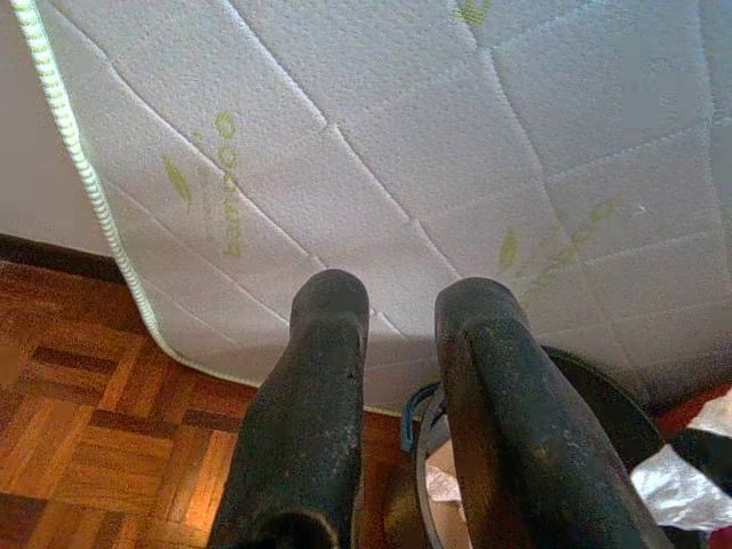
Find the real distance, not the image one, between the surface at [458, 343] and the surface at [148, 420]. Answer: approx. 74.6 cm
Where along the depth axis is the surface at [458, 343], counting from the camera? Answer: approx. 8.1 cm
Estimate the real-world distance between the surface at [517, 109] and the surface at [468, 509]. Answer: approx. 26.9 cm
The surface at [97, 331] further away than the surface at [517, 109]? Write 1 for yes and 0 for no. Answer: 1
